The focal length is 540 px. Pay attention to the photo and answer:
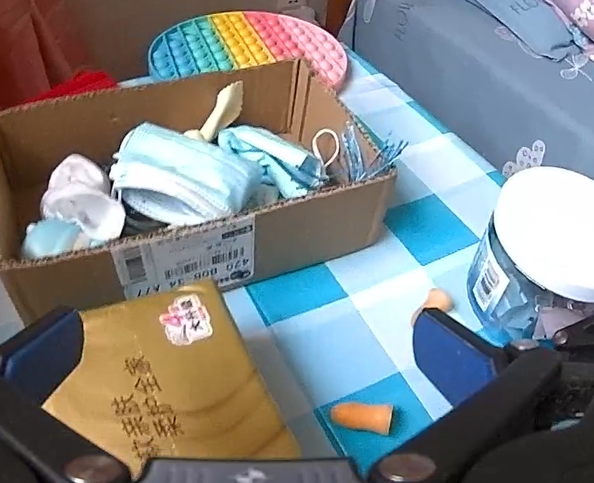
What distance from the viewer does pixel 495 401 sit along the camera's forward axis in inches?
3.10

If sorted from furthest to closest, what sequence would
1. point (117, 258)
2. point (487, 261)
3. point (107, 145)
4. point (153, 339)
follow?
point (107, 145), point (487, 261), point (117, 258), point (153, 339)

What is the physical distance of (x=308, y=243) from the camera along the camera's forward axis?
0.32m

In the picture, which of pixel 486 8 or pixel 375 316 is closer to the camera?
pixel 375 316

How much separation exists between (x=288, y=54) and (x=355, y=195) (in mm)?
264

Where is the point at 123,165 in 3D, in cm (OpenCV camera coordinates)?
(-10.5, -4.5, 30.9)

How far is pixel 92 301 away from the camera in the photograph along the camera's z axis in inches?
10.61

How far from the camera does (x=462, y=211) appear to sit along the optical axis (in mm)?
386

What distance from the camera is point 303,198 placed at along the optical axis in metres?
0.28

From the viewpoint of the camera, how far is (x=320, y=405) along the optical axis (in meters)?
0.27

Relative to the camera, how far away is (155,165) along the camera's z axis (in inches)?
12.00

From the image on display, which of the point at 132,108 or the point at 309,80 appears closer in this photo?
the point at 132,108

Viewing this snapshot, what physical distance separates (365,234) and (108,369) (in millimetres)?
187

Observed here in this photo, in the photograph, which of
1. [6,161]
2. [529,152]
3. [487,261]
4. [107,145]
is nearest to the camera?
[487,261]

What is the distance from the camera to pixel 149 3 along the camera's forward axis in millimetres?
1076

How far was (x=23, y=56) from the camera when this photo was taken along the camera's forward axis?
567 millimetres

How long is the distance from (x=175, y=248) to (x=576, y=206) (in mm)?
233

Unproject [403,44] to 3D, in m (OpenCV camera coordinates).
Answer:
(0.215, -0.381, 0.985)

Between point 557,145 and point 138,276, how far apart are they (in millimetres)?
684

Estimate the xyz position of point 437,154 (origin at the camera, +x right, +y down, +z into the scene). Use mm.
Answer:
(118, -71, 433)

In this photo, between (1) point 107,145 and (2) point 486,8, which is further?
(2) point 486,8

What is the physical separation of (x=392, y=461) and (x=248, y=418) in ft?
0.48

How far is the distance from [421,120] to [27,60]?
1.558 ft
